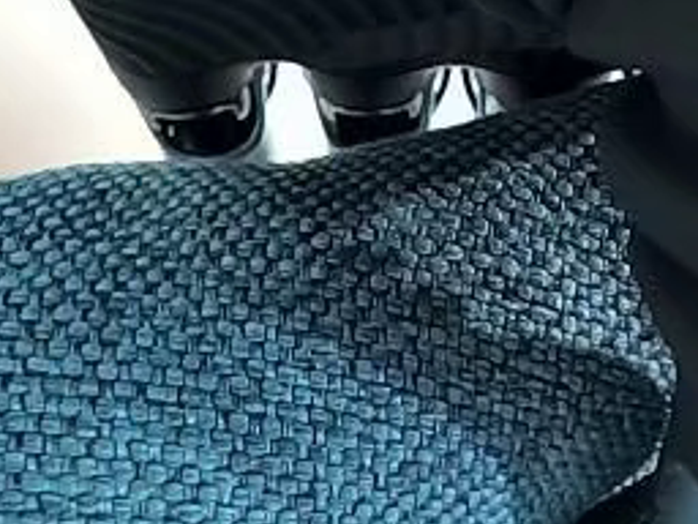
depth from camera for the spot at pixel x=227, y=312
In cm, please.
9
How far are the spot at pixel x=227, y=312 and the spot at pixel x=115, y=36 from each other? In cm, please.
4
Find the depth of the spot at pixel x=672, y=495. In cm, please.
8
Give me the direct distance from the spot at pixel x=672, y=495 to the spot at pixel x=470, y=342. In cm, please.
3
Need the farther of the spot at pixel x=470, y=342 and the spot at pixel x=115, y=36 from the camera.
spot at pixel x=115, y=36
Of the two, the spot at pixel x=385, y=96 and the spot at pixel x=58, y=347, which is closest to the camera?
spot at pixel x=58, y=347
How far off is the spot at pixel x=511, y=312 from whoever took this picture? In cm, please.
9
